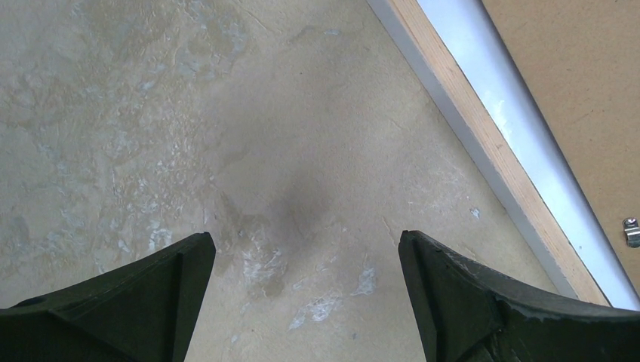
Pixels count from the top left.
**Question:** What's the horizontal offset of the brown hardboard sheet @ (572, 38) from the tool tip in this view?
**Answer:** Right 6.7 inches

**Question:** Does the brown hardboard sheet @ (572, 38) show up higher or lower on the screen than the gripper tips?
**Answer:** Higher

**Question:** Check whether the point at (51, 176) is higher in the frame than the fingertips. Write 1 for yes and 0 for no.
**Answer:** 1

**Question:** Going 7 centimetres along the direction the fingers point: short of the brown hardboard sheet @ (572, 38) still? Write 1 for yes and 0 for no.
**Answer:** 1

